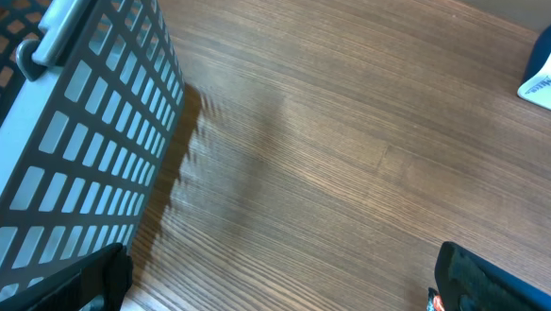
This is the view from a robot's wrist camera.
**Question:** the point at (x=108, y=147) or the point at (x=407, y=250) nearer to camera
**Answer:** point at (x=108, y=147)

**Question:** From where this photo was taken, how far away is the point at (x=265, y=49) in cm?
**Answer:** 47.1

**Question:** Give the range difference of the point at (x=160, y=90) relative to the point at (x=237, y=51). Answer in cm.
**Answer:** -13.9

